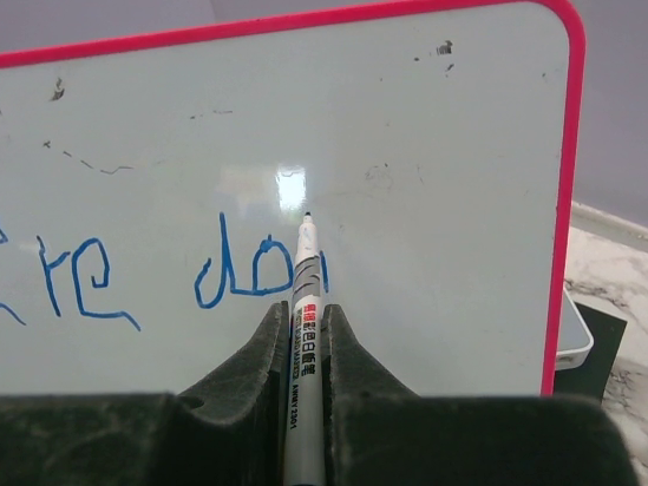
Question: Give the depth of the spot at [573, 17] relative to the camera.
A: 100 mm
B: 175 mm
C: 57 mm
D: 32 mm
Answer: B

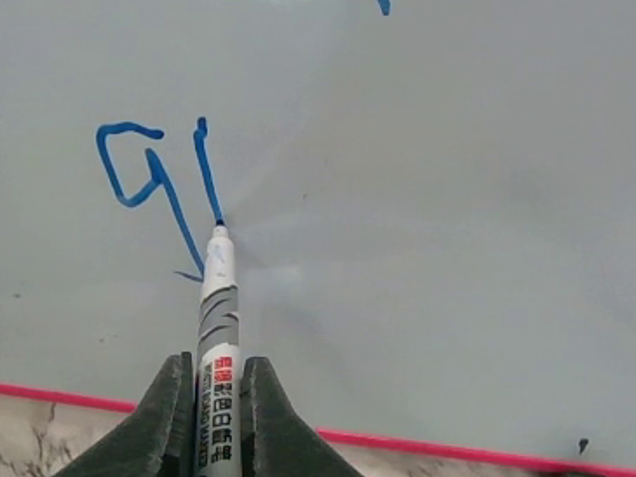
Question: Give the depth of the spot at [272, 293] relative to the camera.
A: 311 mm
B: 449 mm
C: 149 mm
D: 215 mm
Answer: D

